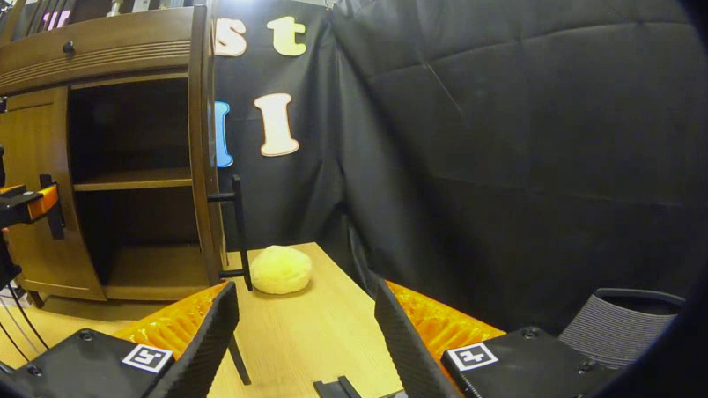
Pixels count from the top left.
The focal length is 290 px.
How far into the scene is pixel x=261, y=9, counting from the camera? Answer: The camera is 41.3 in from pixel x=261, y=9.
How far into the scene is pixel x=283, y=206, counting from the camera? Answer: The camera is 50.6 in from pixel x=283, y=206.
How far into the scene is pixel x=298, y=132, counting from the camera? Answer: The camera is 48.7 in from pixel x=298, y=132.
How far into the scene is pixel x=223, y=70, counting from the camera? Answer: The camera is 40.6 in from pixel x=223, y=70.
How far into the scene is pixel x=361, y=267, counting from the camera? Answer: The camera is 45.9 in from pixel x=361, y=267.
